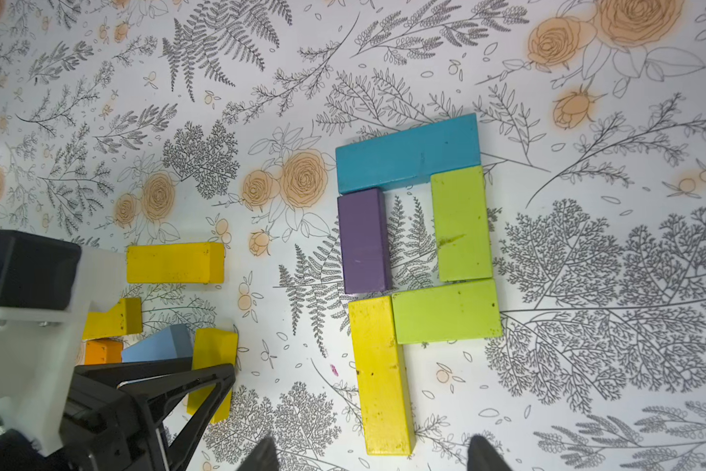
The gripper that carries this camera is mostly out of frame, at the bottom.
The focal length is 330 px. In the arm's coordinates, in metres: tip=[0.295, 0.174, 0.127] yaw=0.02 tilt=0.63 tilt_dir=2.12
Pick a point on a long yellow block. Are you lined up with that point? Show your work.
Long yellow block: pixel (381, 382)
Going straight down, the gripper lands at: (434, 368)
Error right in the image ~ -0.030 m
Error up in the image ~ -0.007 m
Image right, in the arm's axes = (cos(yaw), sin(yaw)) = (cos(0.02), sin(0.02)) = (1.000, 0.020)
Image up, in the arm's axes = (-sin(yaw), cos(yaw)) = (-0.020, 1.000)
Move = error right * image right + error up * image up = -0.030 * (1.000, 0.020) + (-0.007) * (-0.020, 1.000) = (-0.030, -0.008) m
Goal = tip + move = (0.295, 0.174) + (-0.030, -0.008) = (0.265, 0.166) m
Length of the move = sqrt((-0.030)**2 + (-0.008)**2) = 0.031 m
Lined up (within 0.02 m)? 0.031 >= 0.02, so no
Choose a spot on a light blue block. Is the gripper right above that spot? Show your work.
Light blue block: pixel (390, 161)
Going straight down, the gripper lands at: (434, 368)
Error right in the image ~ -0.023 m
Error up in the image ~ 0.120 m
Image right, in the arm's axes = (cos(yaw), sin(yaw)) = (cos(0.02), sin(0.02)) = (1.000, 0.020)
Image up, in the arm's axes = (-sin(yaw), cos(yaw)) = (-0.020, 1.000)
Move = error right * image right + error up * image up = -0.023 * (1.000, 0.020) + 0.120 * (-0.020, 1.000) = (-0.025, 0.120) m
Goal = tip + move = (0.295, 0.174) + (-0.025, 0.120) = (0.270, 0.294) m
Length of the move = sqrt((-0.025)**2 + 0.120**2) = 0.123 m
Lined up (within 0.02 m)? 0.123 >= 0.02, so no
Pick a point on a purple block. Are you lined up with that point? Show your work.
Purple block: pixel (361, 208)
Going straight down, the gripper lands at: (434, 368)
Error right in the image ~ -0.043 m
Error up in the image ~ 0.094 m
Image right, in the arm's axes = (cos(yaw), sin(yaw)) = (cos(0.02), sin(0.02)) = (1.000, 0.020)
Image up, in the arm's axes = (-sin(yaw), cos(yaw)) = (-0.020, 1.000)
Move = error right * image right + error up * image up = -0.043 * (1.000, 0.020) + 0.094 * (-0.020, 1.000) = (-0.045, 0.093) m
Goal = tip + move = (0.295, 0.174) + (-0.045, 0.093) = (0.250, 0.267) m
Length of the move = sqrt((-0.045)**2 + 0.093**2) = 0.103 m
Lined up (within 0.02 m)? 0.103 >= 0.02, so no
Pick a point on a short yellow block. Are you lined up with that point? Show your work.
Short yellow block: pixel (116, 322)
Going straight down, the gripper lands at: (434, 368)
Error right in the image ~ -0.266 m
Error up in the image ~ 0.018 m
Image right, in the arm's axes = (cos(yaw), sin(yaw)) = (cos(0.02), sin(0.02)) = (1.000, 0.020)
Image up, in the arm's axes = (-sin(yaw), cos(yaw)) = (-0.020, 1.000)
Move = error right * image right + error up * image up = -0.266 * (1.000, 0.020) + 0.018 * (-0.020, 1.000) = (-0.266, 0.013) m
Goal = tip + move = (0.295, 0.174) + (-0.266, 0.013) = (0.029, 0.187) m
Length of the move = sqrt((-0.266)**2 + 0.013**2) = 0.266 m
Lined up (within 0.02 m)? 0.266 >= 0.02, so no
